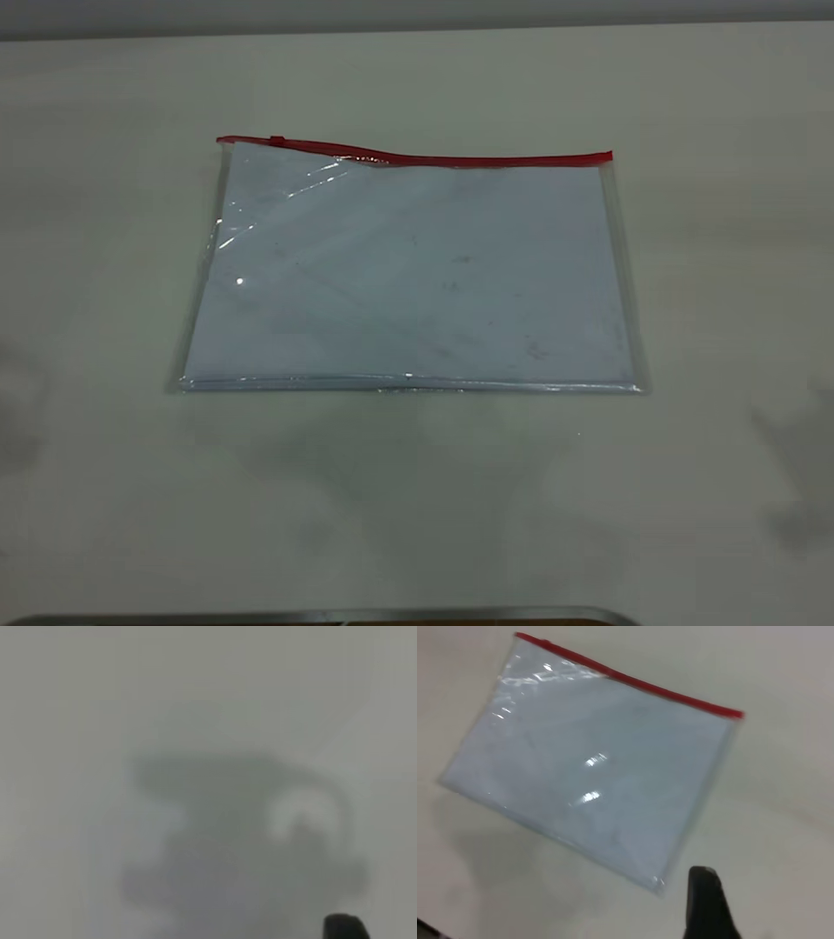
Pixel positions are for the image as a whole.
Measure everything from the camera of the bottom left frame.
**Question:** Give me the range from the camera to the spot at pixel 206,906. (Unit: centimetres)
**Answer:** 40.4 centimetres

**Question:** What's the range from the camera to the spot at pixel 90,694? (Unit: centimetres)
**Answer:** 40.8 centimetres

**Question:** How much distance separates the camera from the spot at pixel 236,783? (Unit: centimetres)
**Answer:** 40.3 centimetres

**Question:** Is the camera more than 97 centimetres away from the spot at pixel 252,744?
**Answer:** No

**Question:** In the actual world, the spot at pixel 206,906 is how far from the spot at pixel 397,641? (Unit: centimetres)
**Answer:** 22.0 centimetres

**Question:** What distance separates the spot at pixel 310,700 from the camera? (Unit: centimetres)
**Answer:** 40.1 centimetres

